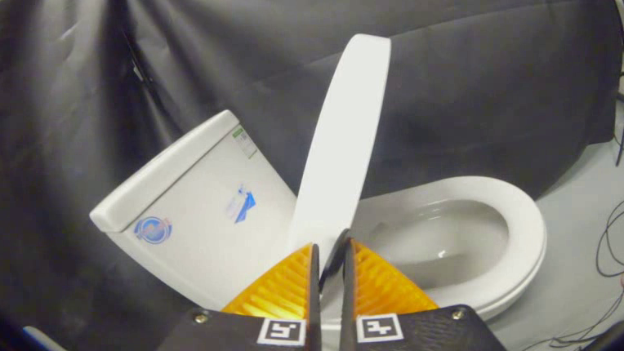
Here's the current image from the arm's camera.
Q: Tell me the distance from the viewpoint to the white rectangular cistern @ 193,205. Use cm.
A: 38.0
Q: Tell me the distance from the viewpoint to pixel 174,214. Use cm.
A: 34.5
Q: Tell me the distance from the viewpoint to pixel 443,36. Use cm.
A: 49.8
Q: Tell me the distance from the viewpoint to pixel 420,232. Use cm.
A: 49.8
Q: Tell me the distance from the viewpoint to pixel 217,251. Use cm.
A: 39.5
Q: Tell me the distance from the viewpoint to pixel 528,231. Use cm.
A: 30.0
